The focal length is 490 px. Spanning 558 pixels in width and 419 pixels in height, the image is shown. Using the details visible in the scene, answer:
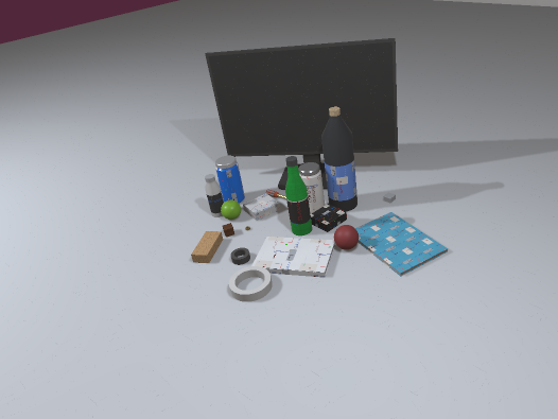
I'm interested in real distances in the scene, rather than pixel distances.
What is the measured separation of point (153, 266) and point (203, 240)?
0.15m

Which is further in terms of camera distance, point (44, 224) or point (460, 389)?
point (44, 224)

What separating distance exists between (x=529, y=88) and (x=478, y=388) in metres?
1.60

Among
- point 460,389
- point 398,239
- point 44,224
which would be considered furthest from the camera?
point 44,224

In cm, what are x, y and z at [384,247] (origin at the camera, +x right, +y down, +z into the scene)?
(27.7, 10.0, 128.1)

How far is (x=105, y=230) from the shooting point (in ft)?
5.20

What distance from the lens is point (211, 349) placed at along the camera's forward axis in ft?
3.59

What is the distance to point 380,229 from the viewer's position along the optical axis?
4.429ft

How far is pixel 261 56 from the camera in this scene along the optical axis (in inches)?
58.35

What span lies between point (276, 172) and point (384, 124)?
1.415ft

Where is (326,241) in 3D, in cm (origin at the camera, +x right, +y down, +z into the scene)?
(12.8, 8.6, 133.3)

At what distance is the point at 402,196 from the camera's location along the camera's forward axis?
149.3 cm

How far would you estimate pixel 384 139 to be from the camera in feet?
5.06

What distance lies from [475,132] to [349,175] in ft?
2.21

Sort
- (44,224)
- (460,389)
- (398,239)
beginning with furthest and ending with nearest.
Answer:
1. (44,224)
2. (398,239)
3. (460,389)

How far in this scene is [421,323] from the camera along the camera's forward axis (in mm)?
1061

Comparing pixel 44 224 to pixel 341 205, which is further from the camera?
pixel 44 224

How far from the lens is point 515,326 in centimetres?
101.2

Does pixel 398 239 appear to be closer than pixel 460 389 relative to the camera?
No

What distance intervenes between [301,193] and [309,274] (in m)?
0.22

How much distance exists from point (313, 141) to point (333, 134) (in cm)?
25.5

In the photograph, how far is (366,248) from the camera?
130.5 cm

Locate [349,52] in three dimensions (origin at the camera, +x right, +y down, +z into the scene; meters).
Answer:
(0.206, -0.457, 1.417)
